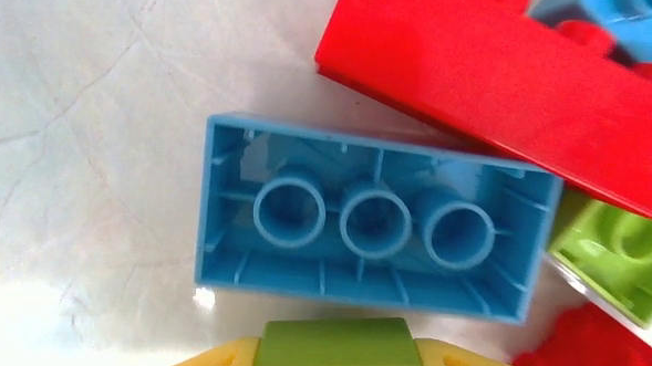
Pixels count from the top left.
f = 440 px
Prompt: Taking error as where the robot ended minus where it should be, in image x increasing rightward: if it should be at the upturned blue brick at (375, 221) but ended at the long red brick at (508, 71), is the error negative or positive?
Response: Positive

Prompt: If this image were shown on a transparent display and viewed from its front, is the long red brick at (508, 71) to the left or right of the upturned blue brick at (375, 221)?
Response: Right

